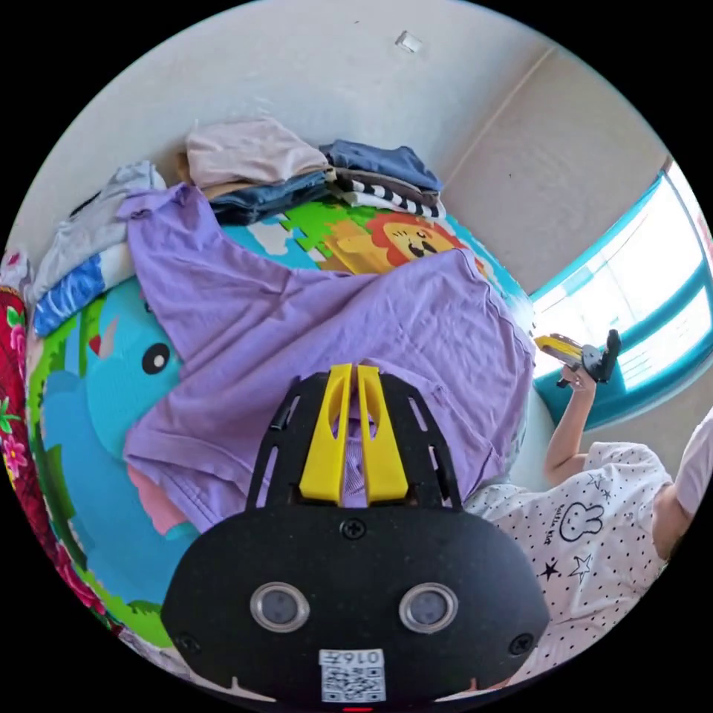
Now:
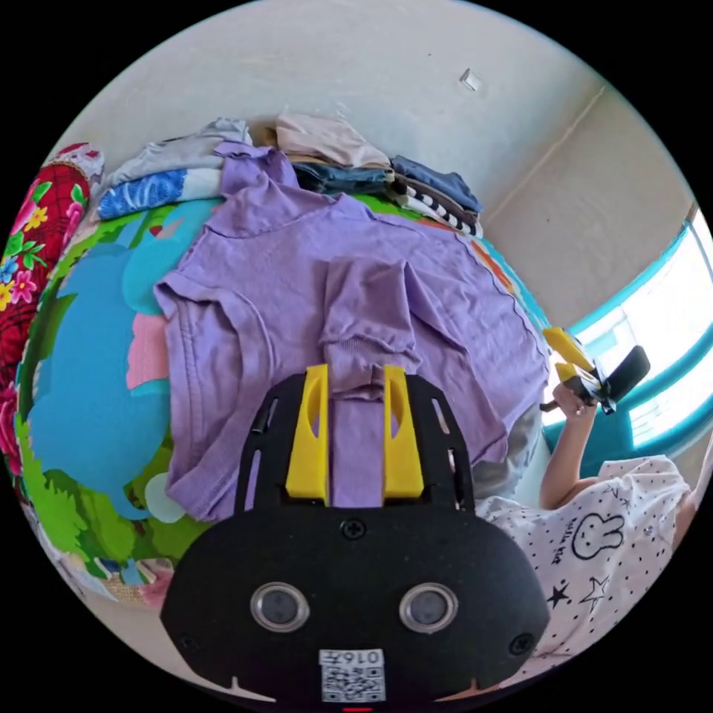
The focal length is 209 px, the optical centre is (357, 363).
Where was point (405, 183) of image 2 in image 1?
[349, 177]
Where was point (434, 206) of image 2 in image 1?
[387, 197]
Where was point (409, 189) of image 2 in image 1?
[356, 183]
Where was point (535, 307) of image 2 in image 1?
[511, 283]
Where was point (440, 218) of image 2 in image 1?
[397, 207]
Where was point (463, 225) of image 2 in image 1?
[423, 208]
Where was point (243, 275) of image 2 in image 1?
[201, 394]
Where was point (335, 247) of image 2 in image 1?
[285, 314]
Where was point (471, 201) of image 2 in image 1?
[429, 180]
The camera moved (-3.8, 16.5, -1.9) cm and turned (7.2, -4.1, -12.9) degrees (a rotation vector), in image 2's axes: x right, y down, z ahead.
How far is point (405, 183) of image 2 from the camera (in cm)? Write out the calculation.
Same point in image 1: (349, 177)
Lens distortion: too large to triangulate
Depth by eye: about 61.5 cm
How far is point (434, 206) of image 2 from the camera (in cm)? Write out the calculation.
Same point in image 1: (387, 197)
Lens distortion: too large to triangulate
Depth by eye: about 68.2 cm
